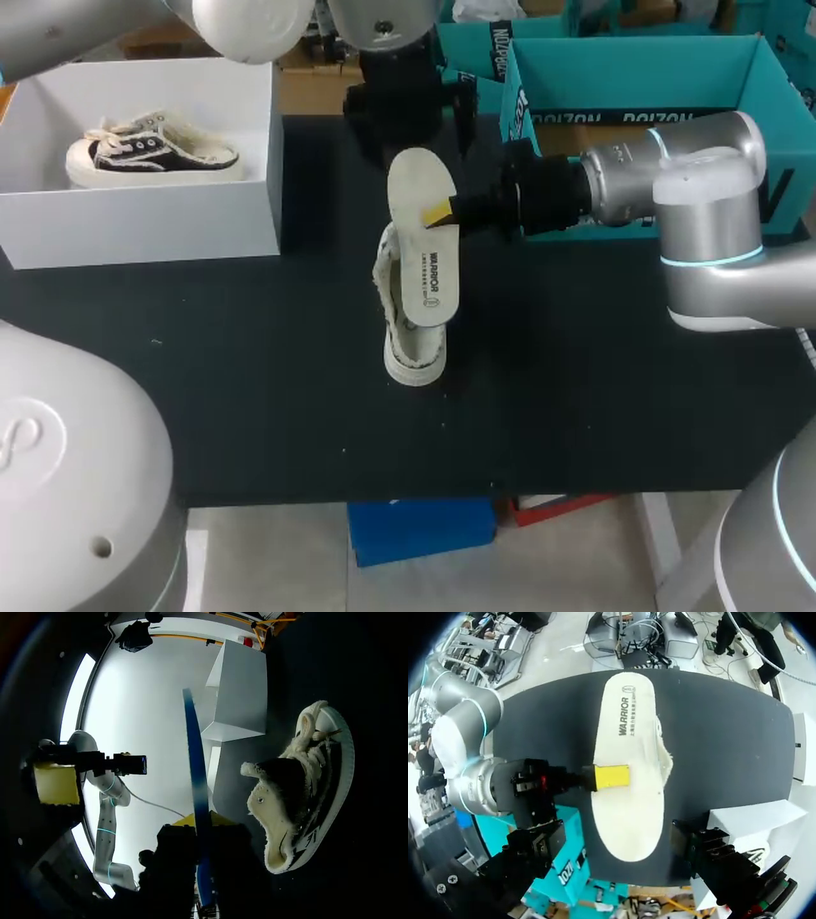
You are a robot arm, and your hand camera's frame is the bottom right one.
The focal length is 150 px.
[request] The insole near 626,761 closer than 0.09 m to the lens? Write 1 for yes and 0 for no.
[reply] 0
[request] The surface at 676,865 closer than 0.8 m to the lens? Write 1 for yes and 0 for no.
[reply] 1
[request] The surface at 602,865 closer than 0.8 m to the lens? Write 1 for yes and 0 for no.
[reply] 1
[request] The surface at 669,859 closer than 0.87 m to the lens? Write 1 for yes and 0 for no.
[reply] 1
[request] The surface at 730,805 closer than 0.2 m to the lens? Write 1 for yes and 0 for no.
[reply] 0
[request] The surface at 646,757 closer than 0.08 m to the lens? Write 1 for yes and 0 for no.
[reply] 0
